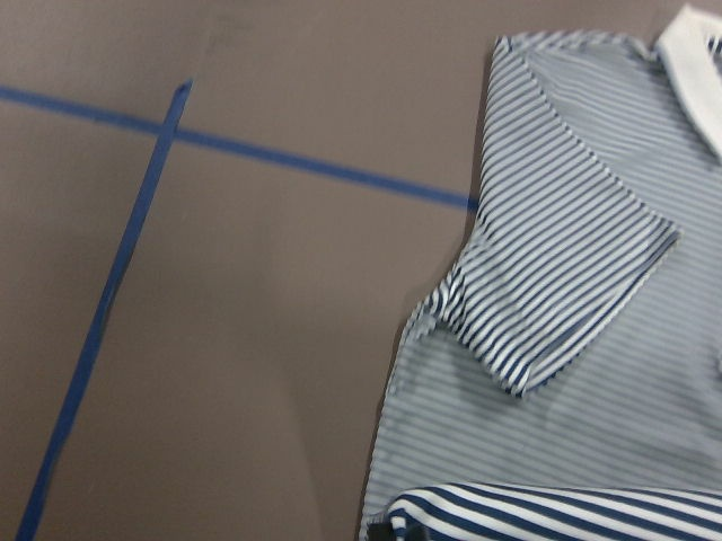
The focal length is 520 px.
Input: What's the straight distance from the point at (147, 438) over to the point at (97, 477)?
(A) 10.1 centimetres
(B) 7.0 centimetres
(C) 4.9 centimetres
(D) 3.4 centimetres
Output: D
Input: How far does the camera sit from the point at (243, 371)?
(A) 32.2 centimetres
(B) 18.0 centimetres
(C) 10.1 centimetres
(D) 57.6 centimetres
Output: A
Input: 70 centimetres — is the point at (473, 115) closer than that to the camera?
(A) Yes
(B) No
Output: A
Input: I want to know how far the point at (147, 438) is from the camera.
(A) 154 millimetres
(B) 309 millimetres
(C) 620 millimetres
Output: B
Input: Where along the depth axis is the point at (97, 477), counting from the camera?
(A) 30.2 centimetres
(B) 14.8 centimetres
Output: A
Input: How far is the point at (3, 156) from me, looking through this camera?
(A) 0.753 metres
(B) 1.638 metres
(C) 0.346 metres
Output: C
